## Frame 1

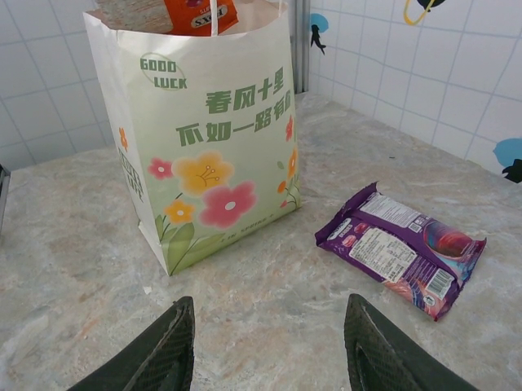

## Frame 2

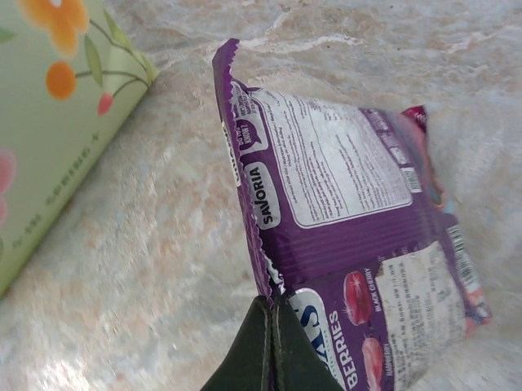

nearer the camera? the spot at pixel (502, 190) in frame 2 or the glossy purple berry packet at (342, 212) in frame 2 The glossy purple berry packet at (342, 212) in frame 2
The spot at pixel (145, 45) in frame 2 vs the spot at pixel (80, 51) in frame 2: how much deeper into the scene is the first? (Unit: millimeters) Approximately 97 mm
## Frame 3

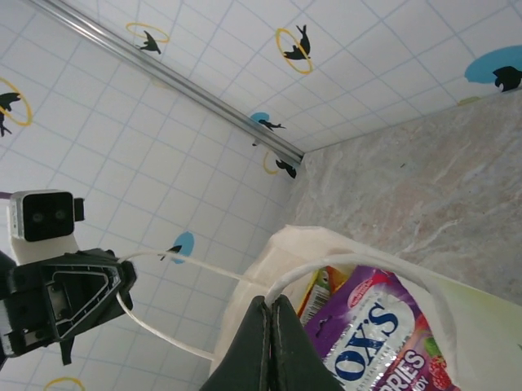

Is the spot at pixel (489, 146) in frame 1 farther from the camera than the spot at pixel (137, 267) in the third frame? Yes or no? No
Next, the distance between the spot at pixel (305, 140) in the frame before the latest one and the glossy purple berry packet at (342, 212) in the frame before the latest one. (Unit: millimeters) Approximately 29 mm
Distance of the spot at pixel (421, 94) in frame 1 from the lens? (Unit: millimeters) Approximately 602 mm
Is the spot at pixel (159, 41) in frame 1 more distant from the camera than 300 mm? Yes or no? No
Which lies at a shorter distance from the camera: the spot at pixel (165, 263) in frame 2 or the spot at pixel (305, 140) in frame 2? The spot at pixel (305, 140) in frame 2
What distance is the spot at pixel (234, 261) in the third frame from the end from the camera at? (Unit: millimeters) Approximately 391 mm
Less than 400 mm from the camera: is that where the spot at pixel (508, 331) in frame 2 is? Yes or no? Yes
